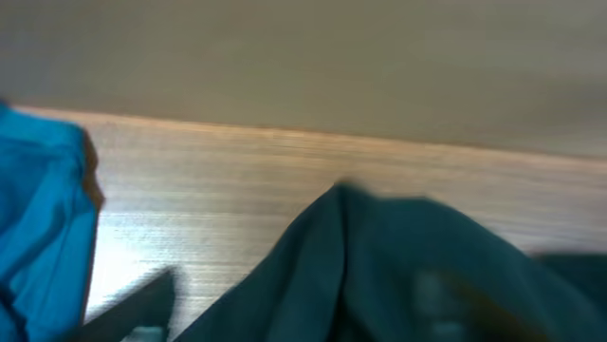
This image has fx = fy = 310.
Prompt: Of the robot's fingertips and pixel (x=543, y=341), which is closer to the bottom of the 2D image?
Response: Pixel (x=543, y=341) is nearer the bottom of the 2D image than the robot's fingertips.

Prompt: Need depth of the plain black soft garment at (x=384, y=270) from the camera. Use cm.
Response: I'd say 24.2 centimeters.

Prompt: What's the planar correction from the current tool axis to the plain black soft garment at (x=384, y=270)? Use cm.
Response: Move 6.4 centimeters right and 10.4 centimeters down.

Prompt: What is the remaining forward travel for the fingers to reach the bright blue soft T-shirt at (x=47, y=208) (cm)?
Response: About 14.6 centimeters along the axis.

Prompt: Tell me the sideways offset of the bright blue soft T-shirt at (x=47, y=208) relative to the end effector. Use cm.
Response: My estimate is 21.6 centimeters left.

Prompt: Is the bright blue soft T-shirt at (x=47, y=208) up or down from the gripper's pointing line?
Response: It's down.

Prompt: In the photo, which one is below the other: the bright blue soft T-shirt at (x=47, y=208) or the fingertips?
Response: The fingertips appear below the bright blue soft T-shirt at (x=47, y=208) in the photo.

